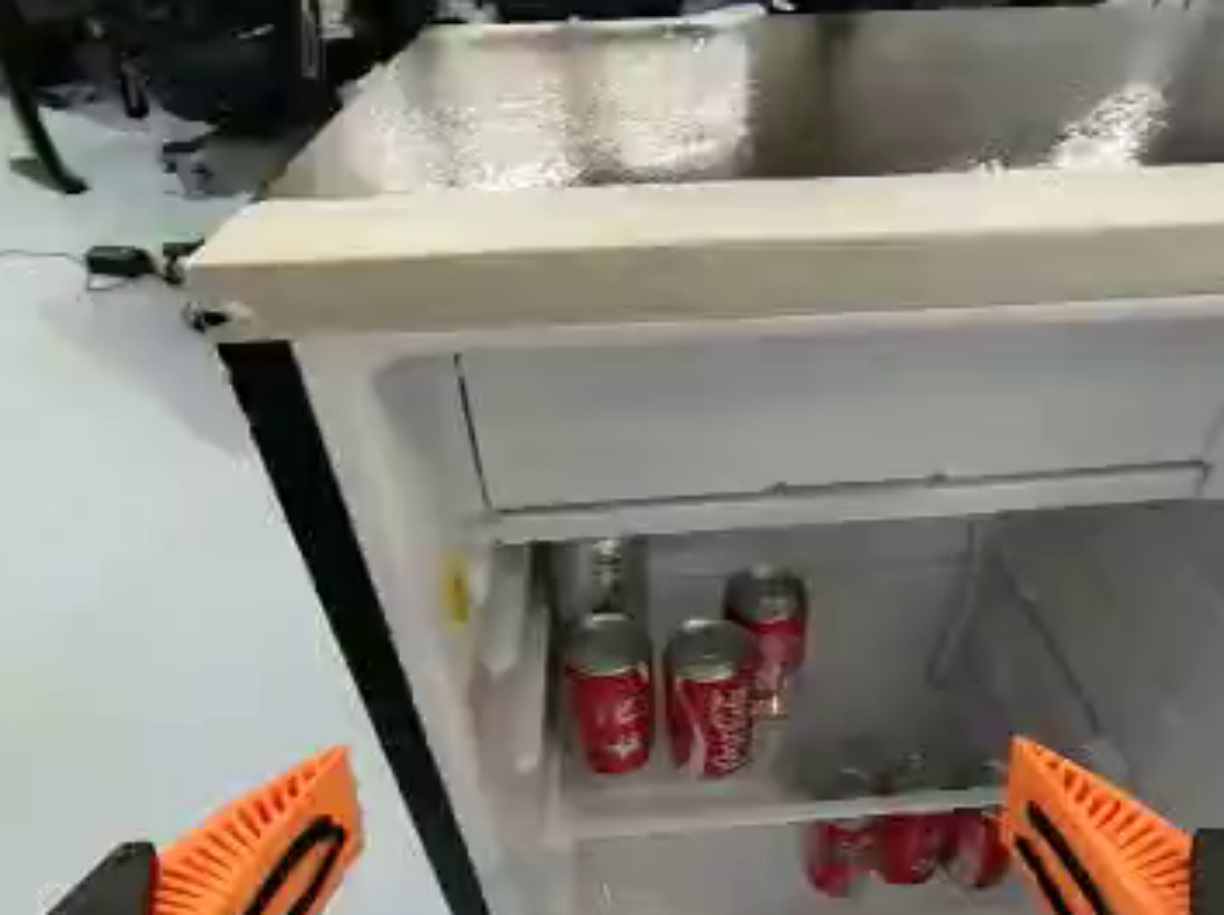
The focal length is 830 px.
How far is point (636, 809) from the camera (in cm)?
56.0
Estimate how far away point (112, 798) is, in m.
1.014
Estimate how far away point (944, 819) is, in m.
0.622
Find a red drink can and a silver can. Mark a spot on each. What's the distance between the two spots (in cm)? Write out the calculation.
Red drink can: at (605, 646), depth ~ 52.2 cm
Silver can: at (598, 577), depth ~ 54.4 cm
Difference across the image ~ 4.4 cm
Depth difference = 54.4 - 52.2 = 2.2 cm
Distance = sqrt(difference across the image**2 + depth difference**2) = sqrt(4.4**2 + 2.2**2) = 4.9 cm
